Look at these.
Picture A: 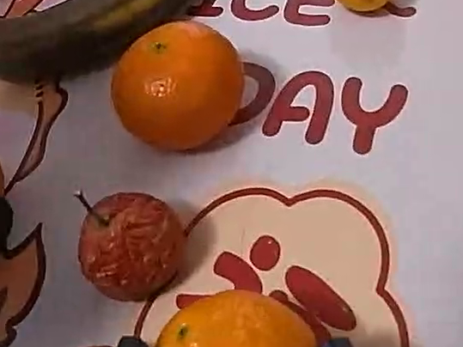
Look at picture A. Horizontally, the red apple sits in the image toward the left.
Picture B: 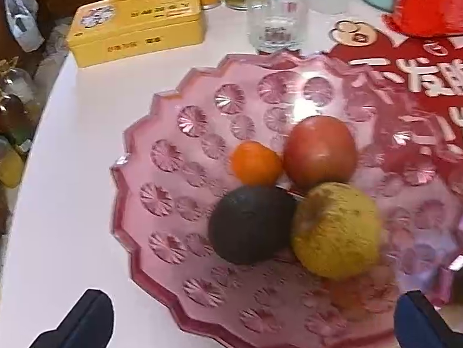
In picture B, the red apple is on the right.
